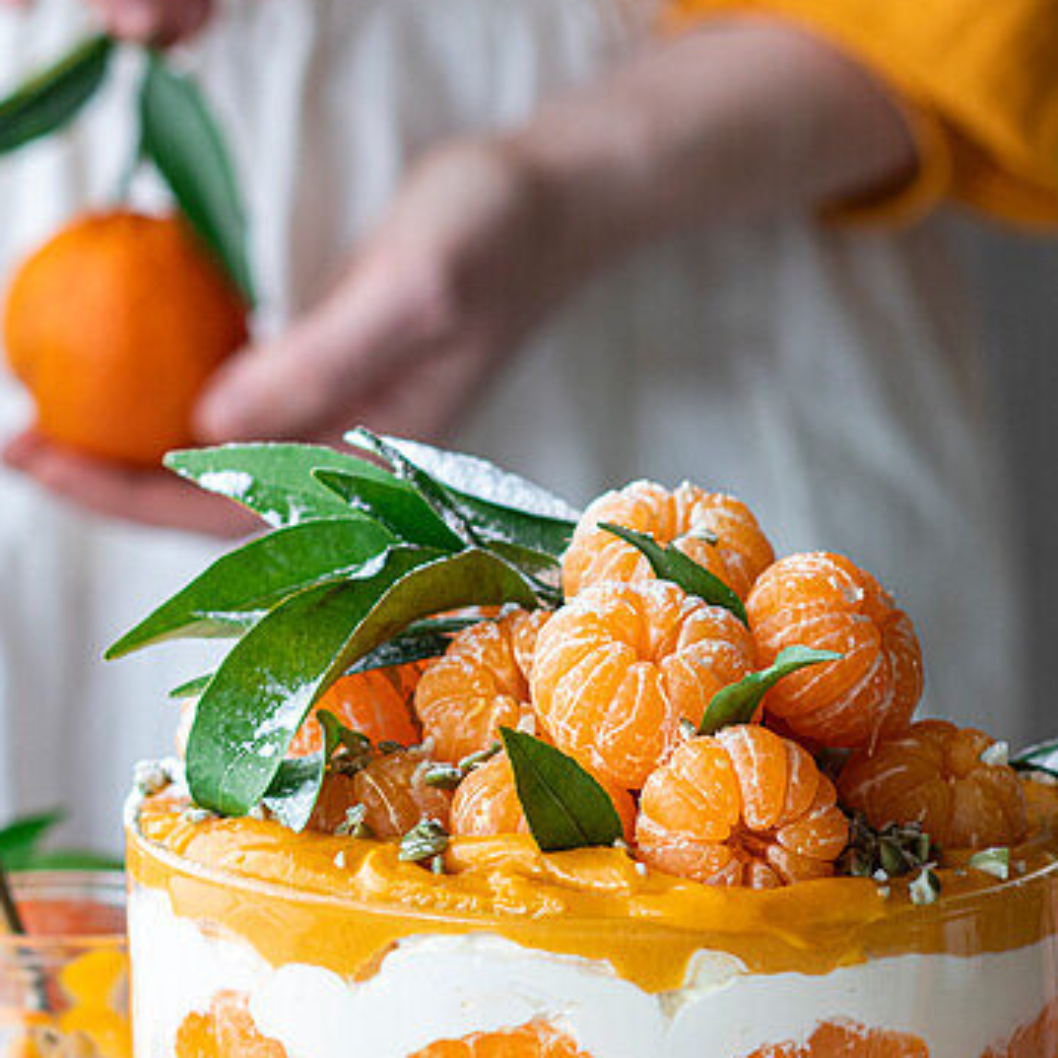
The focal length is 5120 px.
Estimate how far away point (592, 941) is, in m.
0.99
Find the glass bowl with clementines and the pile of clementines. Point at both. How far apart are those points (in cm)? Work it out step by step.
Glass bowl with clementines: pixel (595, 929), depth: about 98.8 cm
Pile of clementines: pixel (660, 701), depth: about 99.7 cm
Offset in the image plane: about 4.5 cm
Depth offset = 99.7 - 98.8 = 0.9 cm
Distance = sqrt(offset in the image plane^2 + depth offset^2) = sqrt(4.5^2 + 0.9^2) = 4.6 cm
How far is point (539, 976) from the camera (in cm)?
99.0
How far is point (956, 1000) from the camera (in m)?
1.02
